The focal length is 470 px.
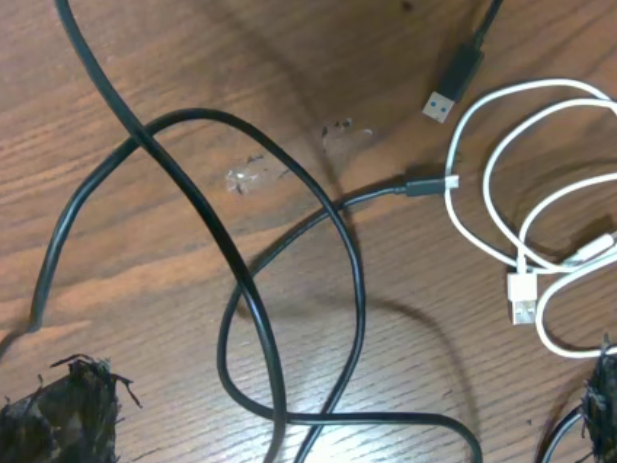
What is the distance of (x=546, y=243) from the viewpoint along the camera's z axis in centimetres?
23.4

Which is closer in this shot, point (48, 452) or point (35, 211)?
point (48, 452)

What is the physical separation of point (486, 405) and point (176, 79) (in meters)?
0.240

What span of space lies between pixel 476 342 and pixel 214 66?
203mm

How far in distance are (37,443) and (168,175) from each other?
0.654 ft

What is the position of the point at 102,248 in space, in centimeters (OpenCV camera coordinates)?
(-11.2, 0.9, 26.6)

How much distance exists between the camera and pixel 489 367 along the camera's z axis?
0.777 feet

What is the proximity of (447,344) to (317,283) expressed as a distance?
7.4cm

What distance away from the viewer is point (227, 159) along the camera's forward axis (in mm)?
259

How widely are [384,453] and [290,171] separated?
0.512 ft

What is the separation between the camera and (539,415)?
0.764 feet

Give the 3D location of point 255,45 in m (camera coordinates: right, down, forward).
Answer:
(-0.028, -0.101, 0.259)

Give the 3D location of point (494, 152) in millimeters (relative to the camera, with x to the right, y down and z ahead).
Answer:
(96, -41, 238)

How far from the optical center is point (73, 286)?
0.876 ft

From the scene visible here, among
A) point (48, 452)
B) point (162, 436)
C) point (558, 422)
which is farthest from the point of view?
point (162, 436)

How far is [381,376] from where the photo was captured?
244mm

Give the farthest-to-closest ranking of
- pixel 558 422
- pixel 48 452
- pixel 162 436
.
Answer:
1. pixel 162 436
2. pixel 558 422
3. pixel 48 452

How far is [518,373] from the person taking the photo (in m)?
0.235

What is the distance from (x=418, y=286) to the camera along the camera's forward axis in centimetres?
24.3

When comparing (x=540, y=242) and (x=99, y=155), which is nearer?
(x=540, y=242)

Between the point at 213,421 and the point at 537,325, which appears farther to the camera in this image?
the point at 213,421

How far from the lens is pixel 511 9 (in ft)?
0.793

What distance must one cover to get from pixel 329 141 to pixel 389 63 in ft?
0.173
